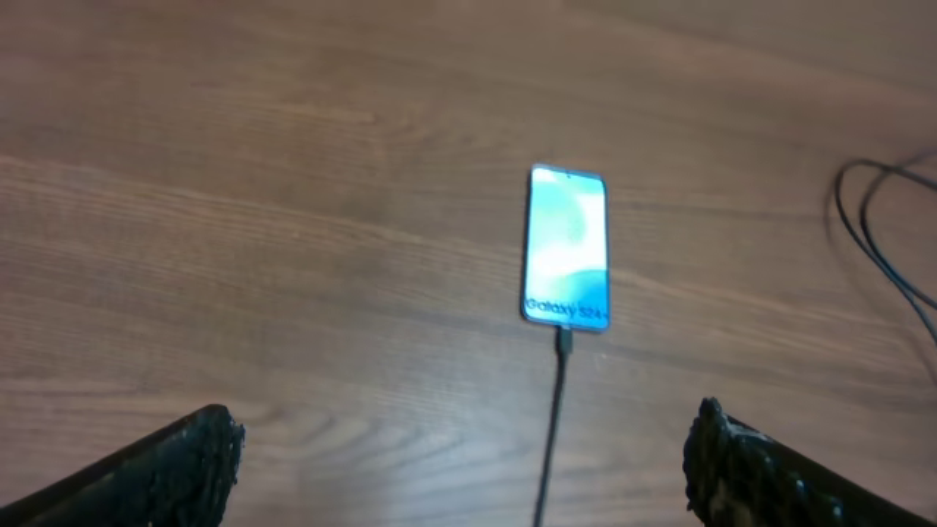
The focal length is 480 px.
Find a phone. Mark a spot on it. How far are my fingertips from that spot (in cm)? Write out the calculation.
Where the fingertips would meet: at (464, 432), depth ~ 9.5 cm
Phone: at (564, 300), depth ~ 39.9 cm
Forward = object depth - fingertip depth = 39.9 - 9.5 = 30.4 cm
Right of the fingertips ~ 8.0 cm
Down from the fingertips ~ -0.3 cm
Total distance = sqrt(forward**2 + right**2 + down**2) = sqrt(30.4**2 + 8.0**2 + (-0.3)**2) = 31.4 cm
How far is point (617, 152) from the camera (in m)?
0.497
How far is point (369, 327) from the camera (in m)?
0.371
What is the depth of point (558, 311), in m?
0.393
